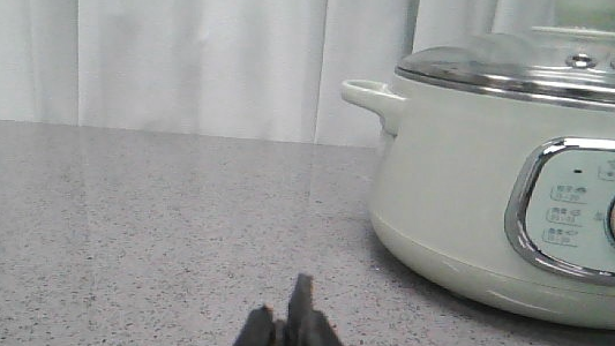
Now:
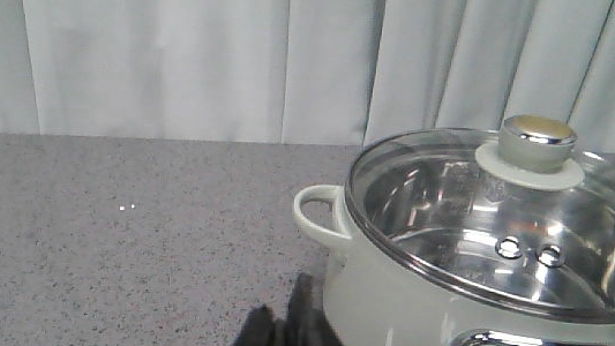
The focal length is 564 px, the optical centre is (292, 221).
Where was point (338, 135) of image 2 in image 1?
[371, 137]
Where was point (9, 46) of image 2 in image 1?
[60, 35]
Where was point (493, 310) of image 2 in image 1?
[571, 112]
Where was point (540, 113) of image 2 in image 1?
hidden
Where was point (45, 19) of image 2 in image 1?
[97, 8]
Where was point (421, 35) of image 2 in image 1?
[453, 34]
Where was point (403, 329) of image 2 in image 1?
[467, 167]
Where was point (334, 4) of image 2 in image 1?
[368, 2]
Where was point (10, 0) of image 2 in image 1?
out of view
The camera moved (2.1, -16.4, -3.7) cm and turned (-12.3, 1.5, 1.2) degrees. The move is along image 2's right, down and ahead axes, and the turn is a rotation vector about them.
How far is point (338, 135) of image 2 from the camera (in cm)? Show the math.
Match in image 1: (371, 137)
Lens distortion: small
With the camera's turn undone = (371, 137) rotated by (12.3, -1.5, -1.2) degrees = (357, 6)
Parallax in y = 6 - 135 = -129 px
Pixels from centre = 6 - 221 = -215 px
Depth = (focal length * move down - pixels from centre * move ahead) / parallax = (564 * (-16.4) - (-215) * (-3.7)) / (-129) = (-9249.6 - 795.5) / (-129) = -10045.1 / (-129) = 77.9 cm
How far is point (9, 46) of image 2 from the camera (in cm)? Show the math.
Match in image 1: (60, 35)
Lens distortion: small
With the camera's turn undone = (60, 35) rotated by (12.3, -1.5, -1.2) degrees = (12, -109)
Parallax in y = -109 - 46 = -155 px
Pixels from centre = -109 - 221 = -330 px
Depth = (focal length * move down - pixels from centre * move ahead) / parallax = (564 * (-16.4) - (-330) * (-3.7)) / (-155) = (-9249.6 - 1221) / (-155) = -10470.6 / (-155) = 67.6 cm
